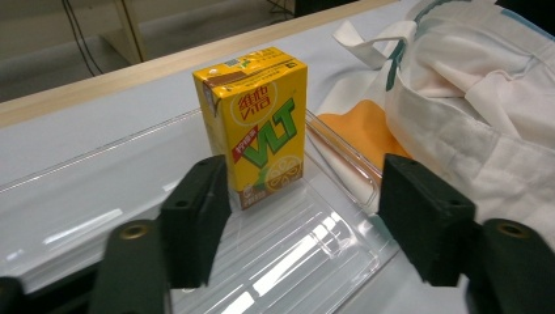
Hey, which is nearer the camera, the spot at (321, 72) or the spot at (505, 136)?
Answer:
the spot at (505, 136)
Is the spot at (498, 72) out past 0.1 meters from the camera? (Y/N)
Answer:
Y
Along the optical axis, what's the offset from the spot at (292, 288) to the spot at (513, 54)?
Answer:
0.15 meters
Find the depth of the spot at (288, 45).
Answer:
0.44 meters
